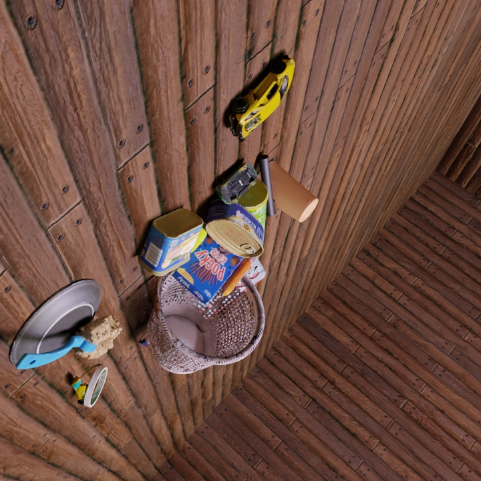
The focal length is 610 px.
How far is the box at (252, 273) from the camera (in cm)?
137.1
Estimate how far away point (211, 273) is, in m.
1.169
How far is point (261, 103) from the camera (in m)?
0.936
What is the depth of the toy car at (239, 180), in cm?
110.2
